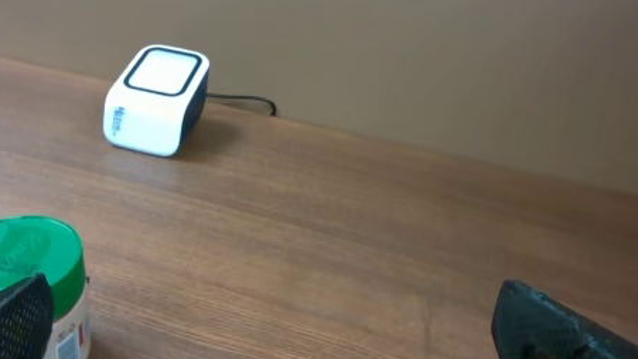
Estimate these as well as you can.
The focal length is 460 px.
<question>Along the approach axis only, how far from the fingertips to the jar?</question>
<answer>Roughly 118 mm.</answer>
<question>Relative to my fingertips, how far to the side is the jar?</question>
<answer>About 132 mm to the left, I think.</answer>
